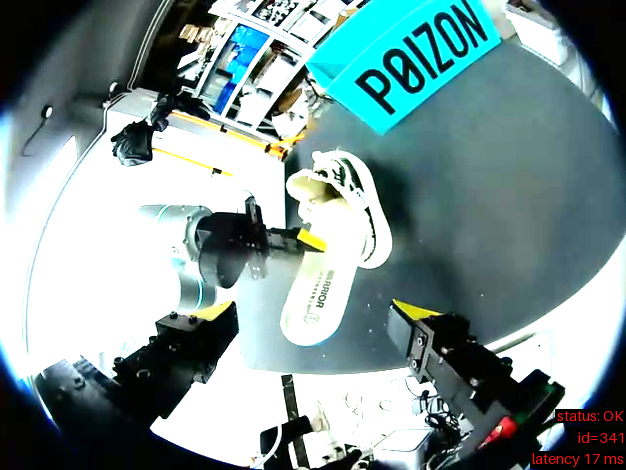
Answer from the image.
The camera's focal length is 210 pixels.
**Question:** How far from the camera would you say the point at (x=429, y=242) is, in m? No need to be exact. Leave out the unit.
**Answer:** 0.25

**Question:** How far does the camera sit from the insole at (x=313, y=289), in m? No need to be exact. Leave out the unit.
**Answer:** 0.22

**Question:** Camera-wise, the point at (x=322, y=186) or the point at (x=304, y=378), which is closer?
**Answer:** point at (x=322, y=186)

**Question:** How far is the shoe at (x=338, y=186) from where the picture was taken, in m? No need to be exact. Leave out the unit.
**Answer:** 0.30

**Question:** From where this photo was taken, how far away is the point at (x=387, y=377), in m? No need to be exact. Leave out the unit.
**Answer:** 0.89

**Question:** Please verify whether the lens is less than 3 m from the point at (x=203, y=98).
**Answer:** Yes

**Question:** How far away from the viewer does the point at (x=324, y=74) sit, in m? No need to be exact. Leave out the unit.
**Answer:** 0.42

